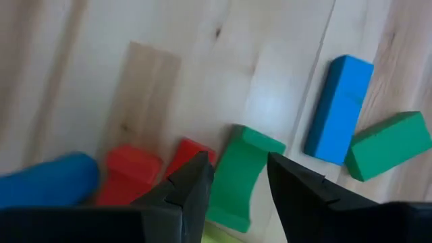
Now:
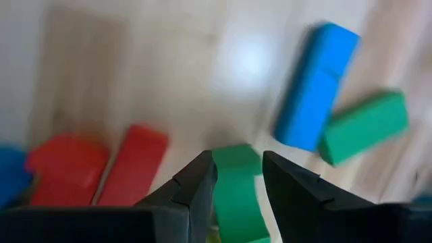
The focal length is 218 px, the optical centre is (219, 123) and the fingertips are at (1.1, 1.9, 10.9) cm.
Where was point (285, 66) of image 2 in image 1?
[311, 95]
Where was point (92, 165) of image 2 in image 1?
[151, 168]
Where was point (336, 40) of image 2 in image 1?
[352, 69]
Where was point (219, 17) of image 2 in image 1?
[256, 54]
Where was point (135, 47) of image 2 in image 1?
[189, 77]
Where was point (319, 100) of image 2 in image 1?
[343, 119]
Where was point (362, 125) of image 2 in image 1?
[386, 141]
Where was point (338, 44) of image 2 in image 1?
[354, 72]
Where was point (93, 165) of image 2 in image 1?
[151, 168]
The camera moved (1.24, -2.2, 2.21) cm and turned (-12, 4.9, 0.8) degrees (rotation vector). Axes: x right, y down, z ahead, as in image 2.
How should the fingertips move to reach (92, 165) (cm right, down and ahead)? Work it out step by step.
Same point in image 1: (151, 168)
Lens distortion: small
Without the rotation = (151, 168) rotated by (12, -4.9, -0.8) degrees = (132, 123)
Disparity in y = 123 - 165 = -42 px
Pixels from centre = 123 - 123 = 0 px
Depth = (focal length × move down - pixels from centre × move ahead) / disparity = (218 × (-2.2) - 0 × 2.21) / (-42) = (-479.6 - 0) / (-42) = -479.6 / (-42) = 11.4 cm
Right of the camera = (x - centre x) × depth / focal length = (92 - 219) × 11.4 / 218 = -6.6 cm
Down from the camera = (y - centre y) × depth / focal length = (165 - 123) × 11.4 / 218 = 2.2 cm
Offset = (right, down, depth) - fingertips = (-6.6, 2.2, 11.4) - (1.1, 1.9, 10.9) = (-7.7, 0.3, 0.5) cm
Between the fingers? no
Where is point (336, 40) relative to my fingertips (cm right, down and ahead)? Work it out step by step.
Same point in image 1: (352, 69)
Lens distortion: small
Without the rotation = (352, 69) rotated by (12, -4.9, -0.8) degrees = (335, 19)
Disparity in y = 19 - 40 = -21 px
Pixels from centre = 19 - 123 = -104 px
Depth = (focal length × move down - pixels from centre × move ahead) / disparity = (218 × (-2.2) - (-104) × 2.21) / (-21) = (-479.6 - (-229.84)) / (-21) = -249.76 / (-21) = 11.9 cm
Right of the camera = (x - centre x) × depth / focal length = (336 - 219) × 11.9 / 218 = 6.4 cm
Down from the camera = (y - centre y) × depth / focal length = (40 - 123) × 11.9 / 218 = -4.5 cm
Offset = (right, down, depth) - fingertips = (6.4, -4.5, 11.9) - (1.1, 1.9, 10.9) = (5.3, -6.4, 1.0) cm
Between the fingers? no
